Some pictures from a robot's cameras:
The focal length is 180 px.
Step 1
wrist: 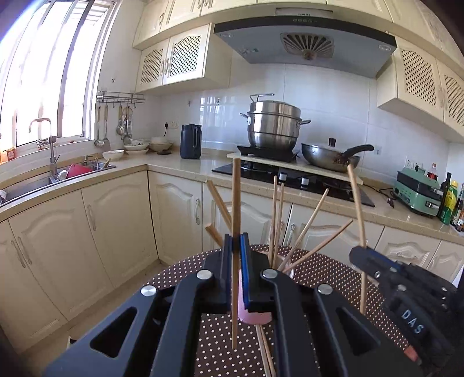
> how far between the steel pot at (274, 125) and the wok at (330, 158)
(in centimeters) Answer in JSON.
{"result_cm": 30.7}
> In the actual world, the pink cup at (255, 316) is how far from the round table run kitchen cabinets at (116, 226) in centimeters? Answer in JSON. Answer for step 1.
{"result_cm": 90.3}
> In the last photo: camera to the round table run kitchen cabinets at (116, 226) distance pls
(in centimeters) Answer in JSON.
{"result_cm": 82.5}
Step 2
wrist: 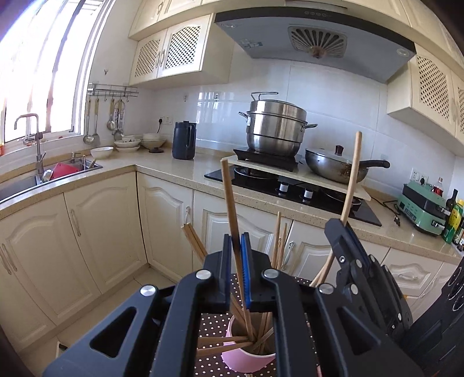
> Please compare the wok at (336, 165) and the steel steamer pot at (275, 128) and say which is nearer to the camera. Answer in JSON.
{"result": "wok"}
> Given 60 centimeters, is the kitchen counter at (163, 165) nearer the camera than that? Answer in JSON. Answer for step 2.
{"result": false}
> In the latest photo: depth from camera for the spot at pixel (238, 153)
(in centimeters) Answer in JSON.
{"result_cm": 75.9}
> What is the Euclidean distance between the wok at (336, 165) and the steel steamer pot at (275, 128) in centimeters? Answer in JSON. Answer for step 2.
{"result_cm": 29.7}
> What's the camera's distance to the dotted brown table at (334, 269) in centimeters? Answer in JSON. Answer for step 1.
{"result_cm": 38.0}
